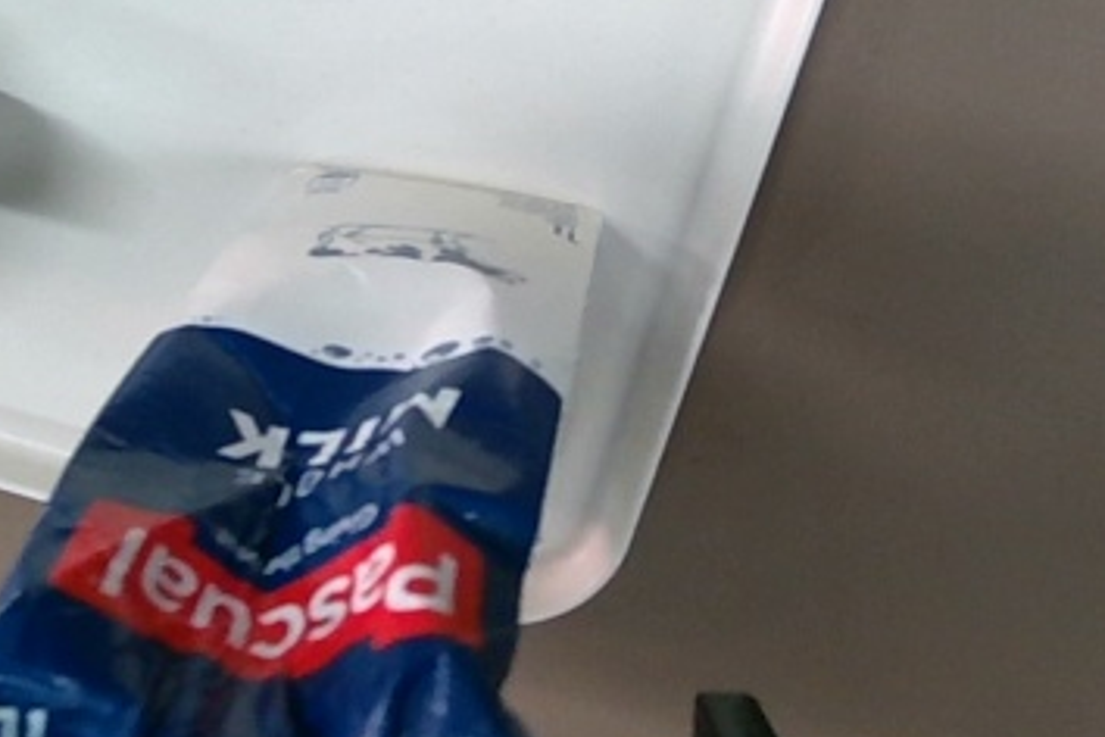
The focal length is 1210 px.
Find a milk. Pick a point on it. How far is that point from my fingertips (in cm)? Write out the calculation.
Where the fingertips would meet: pixel (349, 722), depth ~ 16.4 cm
Milk: pixel (279, 623), depth ~ 13.9 cm
Forward = object depth - fingertip depth = 13.9 - 16.4 = -2.5 cm
Right of the fingertips ~ -0.7 cm
Down from the fingertips ~ -2.0 cm
Straight-line distance = sqrt(forward**2 + right**2 + down**2) = sqrt((-2.5)**2 + (-0.7)**2 + (-2.0)**2) = 3.3 cm
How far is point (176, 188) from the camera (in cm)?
29.4
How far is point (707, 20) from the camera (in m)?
0.26
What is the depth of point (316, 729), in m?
0.12
